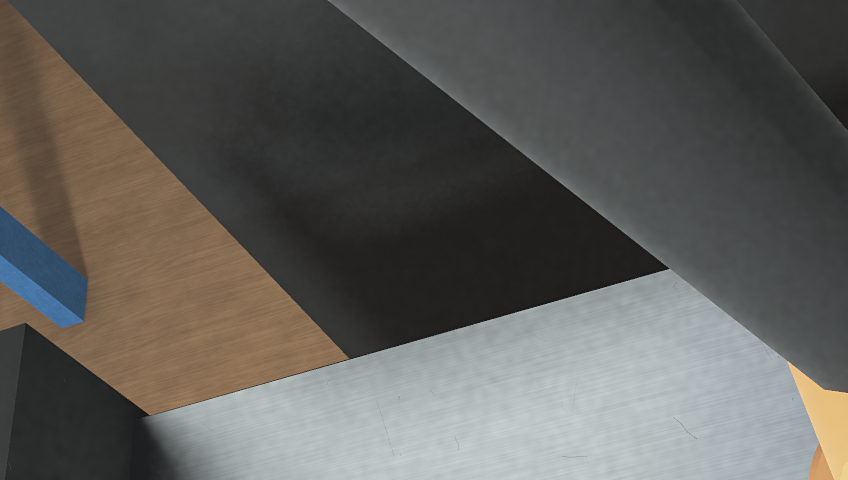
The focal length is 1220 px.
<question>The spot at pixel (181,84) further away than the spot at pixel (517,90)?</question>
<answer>yes</answer>
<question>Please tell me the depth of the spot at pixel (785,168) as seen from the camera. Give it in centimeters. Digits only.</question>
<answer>29.3</answer>
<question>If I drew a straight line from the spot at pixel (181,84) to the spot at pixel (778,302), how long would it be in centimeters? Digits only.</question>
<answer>62.2</answer>
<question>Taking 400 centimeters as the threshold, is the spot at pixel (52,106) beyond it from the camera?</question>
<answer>no</answer>
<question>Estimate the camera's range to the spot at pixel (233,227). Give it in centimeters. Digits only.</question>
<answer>101.6</answer>
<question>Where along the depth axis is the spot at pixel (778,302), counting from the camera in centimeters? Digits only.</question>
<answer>33.0</answer>
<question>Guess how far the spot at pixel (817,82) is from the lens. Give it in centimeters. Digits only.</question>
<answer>92.8</answer>
